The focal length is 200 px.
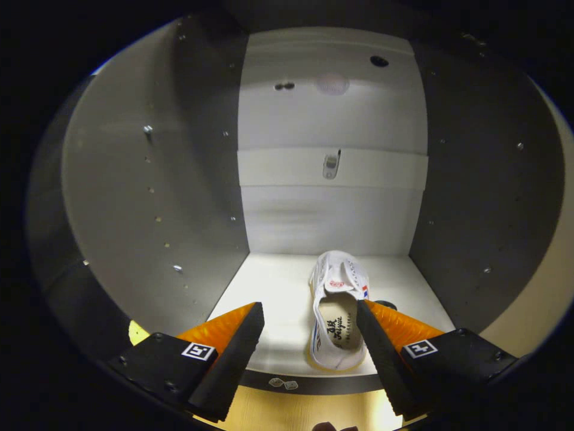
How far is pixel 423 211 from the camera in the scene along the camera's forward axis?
0.309 m

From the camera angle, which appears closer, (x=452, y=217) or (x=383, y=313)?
(x=383, y=313)

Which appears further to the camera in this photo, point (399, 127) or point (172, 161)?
point (399, 127)

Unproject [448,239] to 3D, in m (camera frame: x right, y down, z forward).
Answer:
(0.244, 0.039, 0.224)

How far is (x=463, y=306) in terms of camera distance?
15.2cm

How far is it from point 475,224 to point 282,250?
0.350 m

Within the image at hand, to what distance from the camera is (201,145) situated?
0.228m

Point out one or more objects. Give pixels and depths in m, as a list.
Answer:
- back wall [331, 215]: 0.357 m
- open shoe cabinet [164, 197]: 0.174 m
- pale strip [283, 167]: 0.337 m
- cabinet floor [277, 287]: 0.295 m

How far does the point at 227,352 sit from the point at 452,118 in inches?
15.37

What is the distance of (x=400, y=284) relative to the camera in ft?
0.894

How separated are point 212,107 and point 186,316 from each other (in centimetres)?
31.8

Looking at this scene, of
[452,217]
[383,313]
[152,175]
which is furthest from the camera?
[452,217]

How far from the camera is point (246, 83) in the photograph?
0.286 metres

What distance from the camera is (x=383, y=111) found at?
269 millimetres

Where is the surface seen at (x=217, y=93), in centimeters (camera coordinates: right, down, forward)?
(-11.4, -21.4, 23.2)

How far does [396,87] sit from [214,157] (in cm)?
34.8

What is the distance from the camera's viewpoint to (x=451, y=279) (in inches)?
7.76

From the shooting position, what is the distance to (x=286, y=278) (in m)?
0.317
